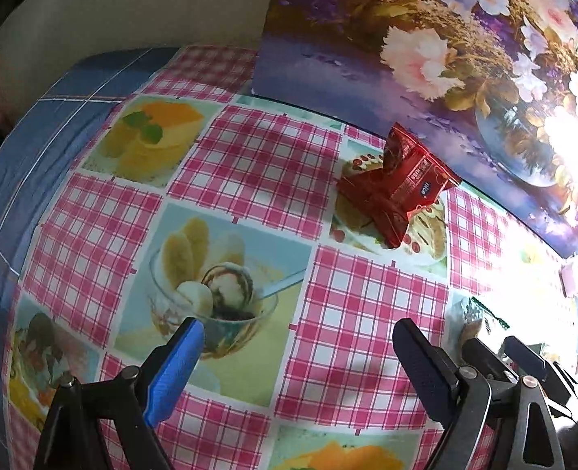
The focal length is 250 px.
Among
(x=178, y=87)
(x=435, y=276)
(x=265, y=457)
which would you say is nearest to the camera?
(x=265, y=457)

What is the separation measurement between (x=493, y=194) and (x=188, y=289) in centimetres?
35.1

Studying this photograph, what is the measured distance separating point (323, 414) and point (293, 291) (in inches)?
3.49

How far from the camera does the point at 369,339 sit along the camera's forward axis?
157mm

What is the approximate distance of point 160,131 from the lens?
20.6 cm

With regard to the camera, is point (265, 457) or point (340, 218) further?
point (340, 218)

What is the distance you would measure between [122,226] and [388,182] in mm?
205

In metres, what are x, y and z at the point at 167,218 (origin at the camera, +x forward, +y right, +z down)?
(0.172, -0.091, -0.013)

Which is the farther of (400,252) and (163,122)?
(163,122)

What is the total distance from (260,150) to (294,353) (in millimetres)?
165

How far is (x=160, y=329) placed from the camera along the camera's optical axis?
141mm

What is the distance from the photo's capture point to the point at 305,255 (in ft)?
0.578

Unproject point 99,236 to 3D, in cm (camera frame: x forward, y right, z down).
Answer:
(15.8, -15.1, -0.2)

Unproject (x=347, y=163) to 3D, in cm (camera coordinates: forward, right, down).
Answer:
(21.7, 5.3, -6.6)

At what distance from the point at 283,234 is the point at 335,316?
6.8 cm

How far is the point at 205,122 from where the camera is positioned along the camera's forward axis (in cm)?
21.7

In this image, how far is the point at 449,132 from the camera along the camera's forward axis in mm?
210

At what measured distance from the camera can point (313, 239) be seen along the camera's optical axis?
0.596 feet

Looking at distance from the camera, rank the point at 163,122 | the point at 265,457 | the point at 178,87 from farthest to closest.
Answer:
the point at 178,87
the point at 163,122
the point at 265,457

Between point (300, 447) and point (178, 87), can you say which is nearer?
point (300, 447)

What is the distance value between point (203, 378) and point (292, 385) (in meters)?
0.057

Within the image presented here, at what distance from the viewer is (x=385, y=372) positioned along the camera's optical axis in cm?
14.9

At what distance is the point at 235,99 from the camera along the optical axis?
0.238m
